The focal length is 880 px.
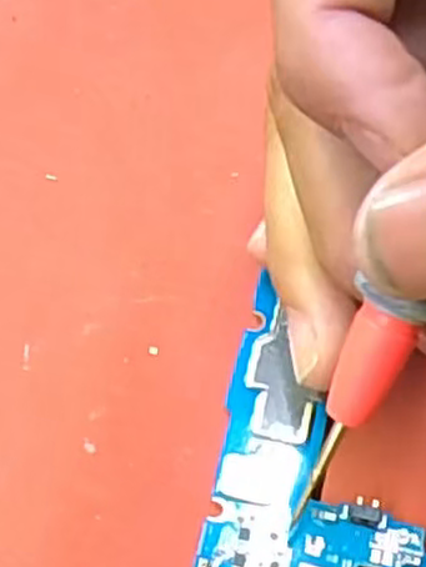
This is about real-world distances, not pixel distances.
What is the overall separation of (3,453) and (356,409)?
6.6cm

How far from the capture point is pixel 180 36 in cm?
22.1

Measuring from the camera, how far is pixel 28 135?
8.02 inches

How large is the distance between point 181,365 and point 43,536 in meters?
0.042

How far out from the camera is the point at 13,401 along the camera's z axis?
166 millimetres

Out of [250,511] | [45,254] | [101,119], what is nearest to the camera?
[250,511]

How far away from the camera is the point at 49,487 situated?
0.157 m

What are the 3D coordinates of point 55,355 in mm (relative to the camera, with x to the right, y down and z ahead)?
(-31, 14, 172)

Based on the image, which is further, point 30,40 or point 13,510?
point 30,40

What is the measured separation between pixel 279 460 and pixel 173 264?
0.160 ft

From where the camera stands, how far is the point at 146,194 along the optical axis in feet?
0.636

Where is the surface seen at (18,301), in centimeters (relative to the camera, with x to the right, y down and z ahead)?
(-4.0, 0.4, 17.7)

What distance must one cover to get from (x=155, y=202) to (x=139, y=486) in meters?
0.065

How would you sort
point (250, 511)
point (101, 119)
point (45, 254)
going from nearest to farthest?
1. point (250, 511)
2. point (45, 254)
3. point (101, 119)

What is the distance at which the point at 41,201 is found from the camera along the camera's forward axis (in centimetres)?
19.3

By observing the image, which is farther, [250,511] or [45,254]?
[45,254]

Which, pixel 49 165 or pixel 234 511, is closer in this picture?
pixel 234 511

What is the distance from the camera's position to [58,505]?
0.507ft

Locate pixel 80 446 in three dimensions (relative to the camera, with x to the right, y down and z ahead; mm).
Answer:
(-25, 30, 161)

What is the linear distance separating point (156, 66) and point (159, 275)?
0.060m

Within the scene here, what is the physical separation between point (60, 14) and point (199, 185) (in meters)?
0.064

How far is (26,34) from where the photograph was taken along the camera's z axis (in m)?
0.222

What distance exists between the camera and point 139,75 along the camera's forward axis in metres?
0.214
